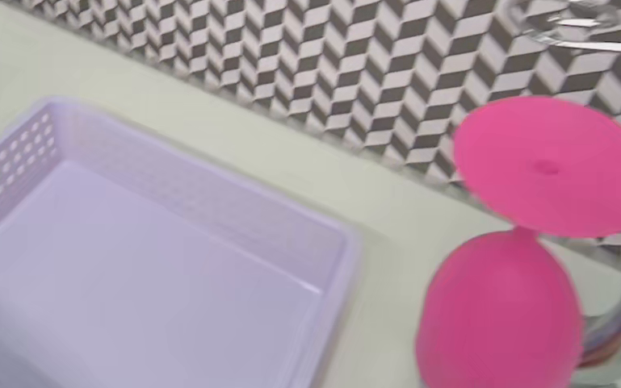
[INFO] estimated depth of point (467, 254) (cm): 33.8
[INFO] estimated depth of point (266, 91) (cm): 65.5
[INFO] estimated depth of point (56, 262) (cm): 46.9
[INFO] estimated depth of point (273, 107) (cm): 66.5
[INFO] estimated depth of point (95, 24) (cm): 68.3
